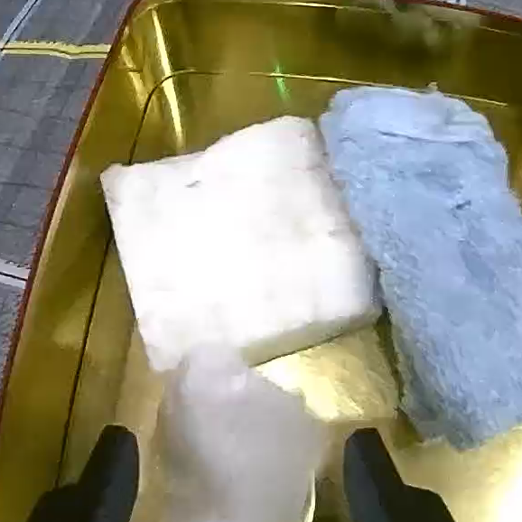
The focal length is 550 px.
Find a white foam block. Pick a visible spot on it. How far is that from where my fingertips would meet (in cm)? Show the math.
Where the fingertips would meet: pixel (237, 434), depth: about 13.1 cm
White foam block: pixel (236, 240), depth: about 15.7 cm
Forward = object depth - fingertip depth = 15.7 - 13.1 = 2.6 cm
Right of the fingertips: about 0.0 cm
Down from the fingertips: about -4.9 cm
Straight-line distance = sqrt(forward^2 + right^2 + down^2) = sqrt(2.6^2 + 0.0^2 + (-4.9)^2) = 5.5 cm
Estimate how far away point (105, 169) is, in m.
0.168
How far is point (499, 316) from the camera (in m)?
0.137
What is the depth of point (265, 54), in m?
0.197
